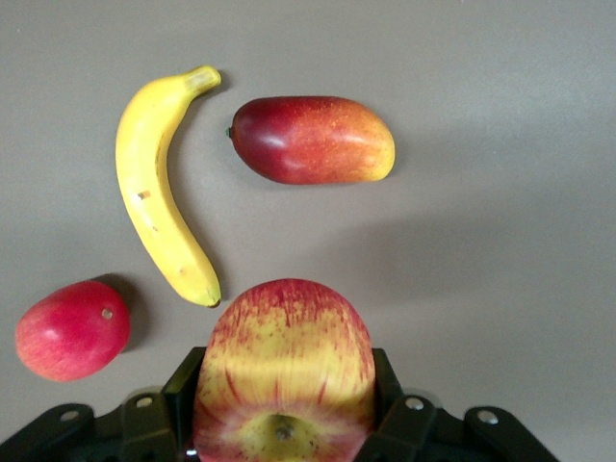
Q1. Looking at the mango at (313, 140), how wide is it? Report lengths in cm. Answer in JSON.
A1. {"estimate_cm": 6.1}

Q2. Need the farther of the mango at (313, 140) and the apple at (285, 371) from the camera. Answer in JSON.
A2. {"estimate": "mango"}

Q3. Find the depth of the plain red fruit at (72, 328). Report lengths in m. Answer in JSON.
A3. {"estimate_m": 0.276}

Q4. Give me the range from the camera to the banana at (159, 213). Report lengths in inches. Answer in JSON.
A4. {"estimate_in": 11.3}

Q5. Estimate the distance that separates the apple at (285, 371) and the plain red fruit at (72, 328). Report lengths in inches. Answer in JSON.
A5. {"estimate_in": 9.3}

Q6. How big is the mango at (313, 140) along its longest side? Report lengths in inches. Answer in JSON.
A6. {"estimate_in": 4.6}

